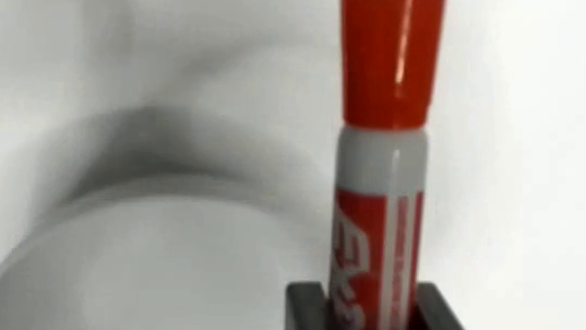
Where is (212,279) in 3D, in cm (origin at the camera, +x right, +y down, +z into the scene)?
(-3.5, 4.9, 34.2)

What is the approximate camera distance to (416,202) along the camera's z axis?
14.9 cm

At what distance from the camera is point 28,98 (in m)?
0.311

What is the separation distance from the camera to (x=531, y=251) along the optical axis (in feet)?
1.257

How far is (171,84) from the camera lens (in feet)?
1.056

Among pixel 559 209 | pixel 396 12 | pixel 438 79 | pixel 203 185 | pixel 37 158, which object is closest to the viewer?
pixel 396 12

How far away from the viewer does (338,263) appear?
0.503ft

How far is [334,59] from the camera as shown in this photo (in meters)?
0.331

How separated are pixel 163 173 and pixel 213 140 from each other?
0.082 feet

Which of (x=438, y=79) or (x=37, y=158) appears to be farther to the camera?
(x=438, y=79)

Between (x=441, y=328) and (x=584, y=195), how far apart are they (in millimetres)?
251

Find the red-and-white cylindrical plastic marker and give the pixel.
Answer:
(380, 191)

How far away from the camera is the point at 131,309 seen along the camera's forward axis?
0.340m

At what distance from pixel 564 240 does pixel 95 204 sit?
223 mm

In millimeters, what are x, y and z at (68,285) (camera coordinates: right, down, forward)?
(-93, 49, 320)

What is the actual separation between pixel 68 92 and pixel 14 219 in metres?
0.060

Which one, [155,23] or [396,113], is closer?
[396,113]

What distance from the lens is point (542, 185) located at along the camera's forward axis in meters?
0.370
